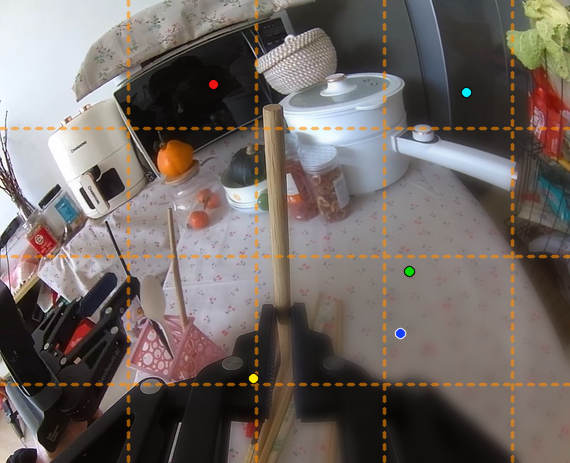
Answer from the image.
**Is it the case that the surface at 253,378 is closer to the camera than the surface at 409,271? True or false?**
True.

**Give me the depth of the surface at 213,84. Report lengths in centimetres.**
~54.1 cm.

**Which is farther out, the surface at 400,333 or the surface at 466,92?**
The surface at 466,92.

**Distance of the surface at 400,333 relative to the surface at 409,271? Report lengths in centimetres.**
~9.4 cm.

